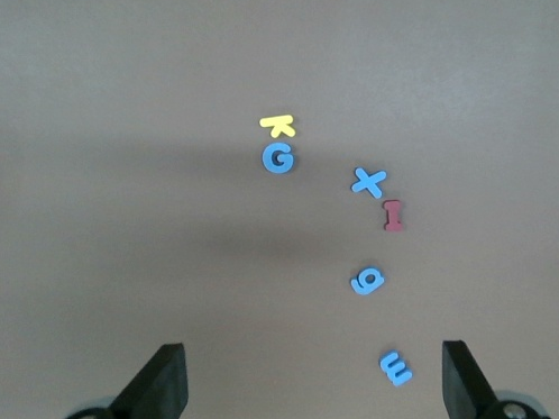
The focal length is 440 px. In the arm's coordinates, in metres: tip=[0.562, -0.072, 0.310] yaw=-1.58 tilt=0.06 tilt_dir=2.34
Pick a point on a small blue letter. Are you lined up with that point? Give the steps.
Small blue letter: at (277, 158)
Going straight down, the gripper lands at: (343, 200)
Error right in the image ≈ -0.068 m
Error up in the image ≈ 0.044 m
Image right, in the arm's axes = (cos(yaw), sin(yaw)) = (cos(-1.58), sin(-1.58)) = (-0.009, -1.000)
Image up, in the arm's axes = (-sin(yaw), cos(yaw)) = (1.000, -0.009)
Move = error right × image right + error up × image up = -0.068 × (-0.009, -1.000) + 0.044 × (1.000, -0.009) = (0.045, 0.068) m
Goal = tip + move = (0.562, -0.072) + (0.045, 0.068) = (0.607, -0.004) m
Length of the move = √(0.045² + 0.068²) = 0.082 m
Lined up (within 0.02 m)? 0.082 ≥ 0.02, so no
